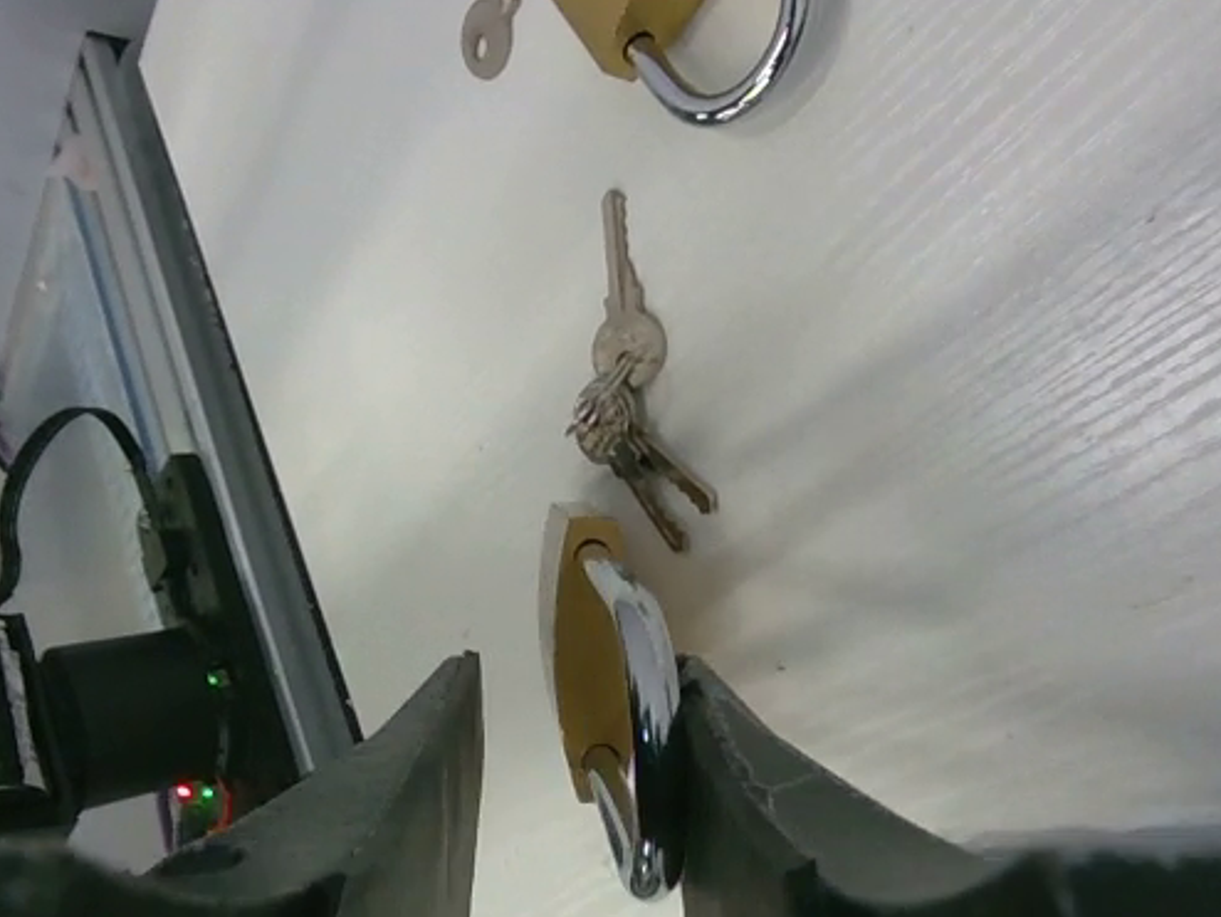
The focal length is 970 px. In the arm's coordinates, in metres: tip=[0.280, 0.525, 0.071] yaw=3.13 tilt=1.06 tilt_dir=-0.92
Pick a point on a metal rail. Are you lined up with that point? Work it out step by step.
Metal rail: pixel (169, 339)
Spot straight below the gripper: (805, 621)
Error right in the image ≈ -0.321 m
Error up in the image ≈ 0.077 m
Image right, in the arm's axes = (cos(yaw), sin(yaw)) = (cos(3.13), sin(3.13)) = (-1.000, 0.012)
Image up, in the arm's axes = (-sin(yaw), cos(yaw)) = (-0.012, -1.000)
Move = error right * image right + error up * image up = -0.321 * (-1.000, 0.012) + 0.077 * (-0.012, -1.000) = (0.320, -0.081) m
Target = tip + move = (0.280, 0.525) + (0.320, -0.081) = (0.600, 0.444) m
Length of the move = sqrt(0.320^2 + (-0.081)^2) = 0.330 m
Lined up (within 0.02 m)? 0.330 >= 0.02, so no
